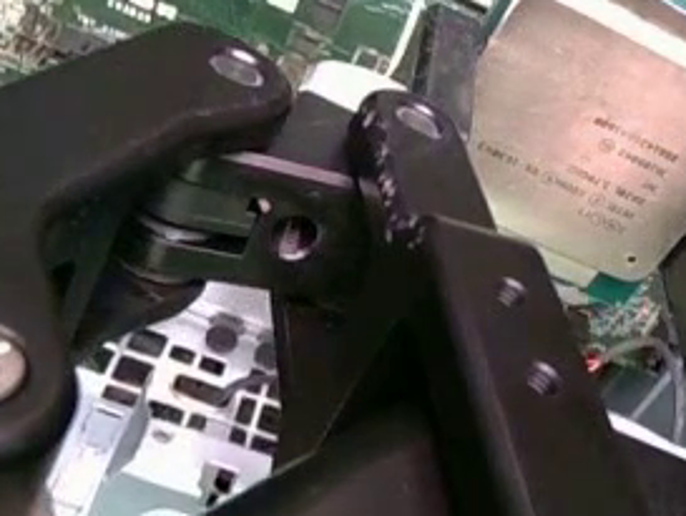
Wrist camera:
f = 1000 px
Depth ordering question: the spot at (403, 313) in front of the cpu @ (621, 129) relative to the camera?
Yes.

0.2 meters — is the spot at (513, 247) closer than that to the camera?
Yes.

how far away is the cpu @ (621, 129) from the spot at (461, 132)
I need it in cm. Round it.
3 centimeters.

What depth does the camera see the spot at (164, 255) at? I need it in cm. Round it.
10 centimeters.

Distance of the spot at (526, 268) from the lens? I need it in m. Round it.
0.09 meters.

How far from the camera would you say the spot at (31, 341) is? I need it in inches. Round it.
3 inches.

